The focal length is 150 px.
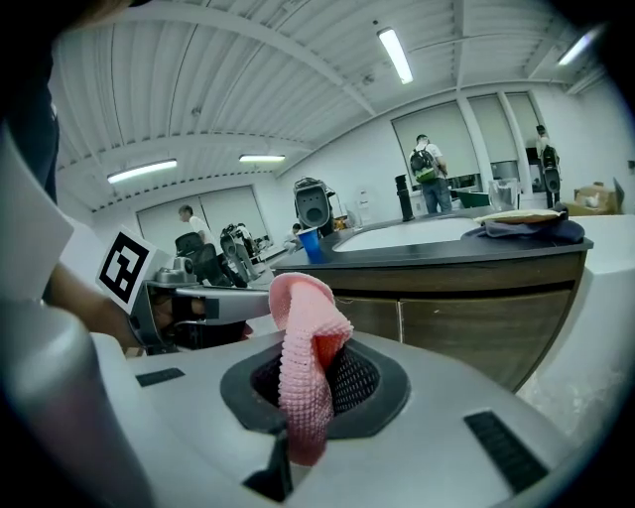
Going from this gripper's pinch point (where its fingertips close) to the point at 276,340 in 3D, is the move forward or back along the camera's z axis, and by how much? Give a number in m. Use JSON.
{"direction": "back", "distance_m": 0.028}

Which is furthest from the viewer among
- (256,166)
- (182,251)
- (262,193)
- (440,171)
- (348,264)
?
(262,193)

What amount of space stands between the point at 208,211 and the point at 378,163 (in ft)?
15.073

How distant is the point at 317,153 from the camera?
149.49 inches

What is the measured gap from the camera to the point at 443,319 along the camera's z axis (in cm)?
23.3

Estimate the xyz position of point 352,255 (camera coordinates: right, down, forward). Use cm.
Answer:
(8.1, 0.5, 35.1)

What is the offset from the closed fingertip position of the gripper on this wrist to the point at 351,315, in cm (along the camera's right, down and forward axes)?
(9.3, 10.6, 26.1)

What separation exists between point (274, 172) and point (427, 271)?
19.000 feet

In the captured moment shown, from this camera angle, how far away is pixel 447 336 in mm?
234

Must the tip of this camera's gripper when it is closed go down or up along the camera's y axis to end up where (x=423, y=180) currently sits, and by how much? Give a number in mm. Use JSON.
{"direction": "up", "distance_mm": 1050}

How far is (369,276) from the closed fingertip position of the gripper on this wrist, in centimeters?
21.9

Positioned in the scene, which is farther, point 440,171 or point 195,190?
point 195,190

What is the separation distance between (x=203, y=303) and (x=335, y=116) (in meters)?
3.961

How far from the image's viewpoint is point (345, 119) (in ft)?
9.143

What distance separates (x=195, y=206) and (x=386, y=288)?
480.8 cm

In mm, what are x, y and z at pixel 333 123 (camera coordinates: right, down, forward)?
(363, -3064, 2881)

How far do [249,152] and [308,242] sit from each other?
3914 millimetres

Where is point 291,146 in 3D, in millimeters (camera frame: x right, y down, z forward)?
(-663, -2612, 3179)

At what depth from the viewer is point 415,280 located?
0.242 meters

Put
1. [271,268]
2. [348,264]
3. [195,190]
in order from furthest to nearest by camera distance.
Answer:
[195,190] → [271,268] → [348,264]

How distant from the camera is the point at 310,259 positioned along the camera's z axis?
1.425 ft

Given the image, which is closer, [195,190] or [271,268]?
[271,268]

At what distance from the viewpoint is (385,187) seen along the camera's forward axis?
317.2 centimetres

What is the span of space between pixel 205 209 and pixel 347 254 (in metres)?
4.650

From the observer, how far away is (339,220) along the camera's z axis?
3.697 meters

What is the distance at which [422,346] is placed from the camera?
0.279 m
